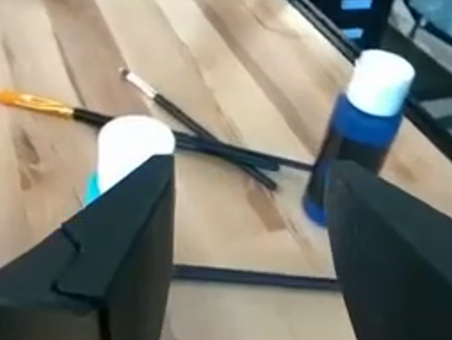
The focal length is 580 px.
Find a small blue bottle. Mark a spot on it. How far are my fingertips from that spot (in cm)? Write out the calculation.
Where the fingertips would meet: at (256, 194), depth ≈ 11.0 cm
Small blue bottle: at (367, 116), depth ≈ 27.3 cm
Forward = object depth − fingertip depth = 27.3 − 11.0 = 16.3 cm
Right of the fingertips ≈ 6.8 cm
Down from the fingertips ≈ -0.8 cm
Total distance = √(forward² + right² + down²) = √(16.3² + 6.8² + (-0.8)²) = 17.7 cm
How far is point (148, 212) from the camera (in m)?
0.081
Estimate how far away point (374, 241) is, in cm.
8.3
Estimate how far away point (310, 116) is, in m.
0.396
